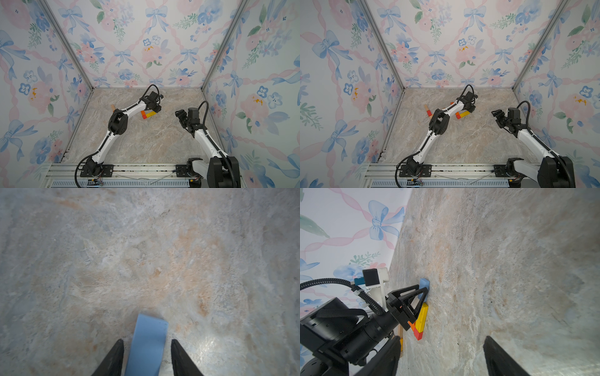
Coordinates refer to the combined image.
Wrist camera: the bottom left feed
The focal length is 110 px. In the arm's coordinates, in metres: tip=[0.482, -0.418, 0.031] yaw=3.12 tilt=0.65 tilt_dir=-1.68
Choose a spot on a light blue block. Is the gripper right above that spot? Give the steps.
Light blue block: pixel (151, 327)
Where the gripper would land: (148, 343)
Error right in the image ~ 0.002 m
Error up in the image ~ 0.014 m
Image right, in the arm's axes = (cos(yaw), sin(yaw)) = (cos(3.12), sin(3.12)) = (-1.000, 0.022)
Image up, in the arm's axes = (-sin(yaw), cos(yaw)) = (-0.022, -1.000)
Move = error right * image right + error up * image up = 0.002 * (-1.000, 0.022) + 0.014 * (-0.022, -1.000) = (-0.002, -0.014) m
Target = tip + move = (0.482, -0.418) + (-0.002, -0.014) = (0.480, -0.432) m
Distance to move = sqrt((-0.002)**2 + (-0.014)**2) = 0.014 m
Lined up (within 0.02 m)? 0.014 < 0.02, so yes
